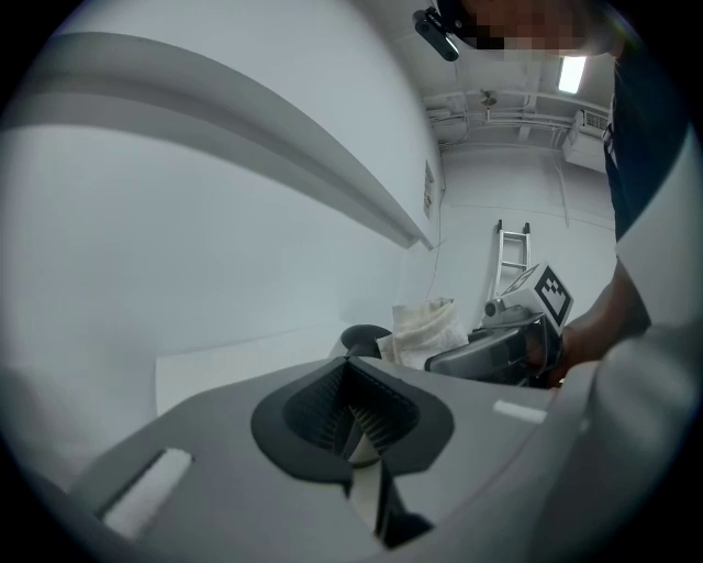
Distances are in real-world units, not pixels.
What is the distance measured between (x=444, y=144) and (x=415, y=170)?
5.137ft

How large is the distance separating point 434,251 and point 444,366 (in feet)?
7.123

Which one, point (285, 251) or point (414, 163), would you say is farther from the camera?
point (414, 163)

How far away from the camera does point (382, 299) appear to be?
1.315 m

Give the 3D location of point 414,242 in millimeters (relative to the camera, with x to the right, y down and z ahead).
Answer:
(644, -380, 1579)

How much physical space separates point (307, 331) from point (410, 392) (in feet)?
2.228

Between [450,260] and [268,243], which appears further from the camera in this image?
[450,260]

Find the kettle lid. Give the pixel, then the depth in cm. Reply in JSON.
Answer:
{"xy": [363, 338], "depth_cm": 22.2}

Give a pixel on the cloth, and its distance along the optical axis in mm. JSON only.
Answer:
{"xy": [423, 329], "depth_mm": 145}

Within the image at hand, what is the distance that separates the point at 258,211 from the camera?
44.7 cm

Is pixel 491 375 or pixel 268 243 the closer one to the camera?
pixel 491 375

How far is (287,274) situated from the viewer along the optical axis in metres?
0.582

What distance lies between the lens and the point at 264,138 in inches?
15.25

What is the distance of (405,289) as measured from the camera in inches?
67.52

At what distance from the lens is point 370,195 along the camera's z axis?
2.706 feet

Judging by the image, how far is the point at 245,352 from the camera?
436 millimetres

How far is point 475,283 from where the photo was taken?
175.7 centimetres

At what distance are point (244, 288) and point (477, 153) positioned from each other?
3.078m

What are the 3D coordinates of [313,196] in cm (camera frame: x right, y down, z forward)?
(-14.3, -32.6, 59.5)
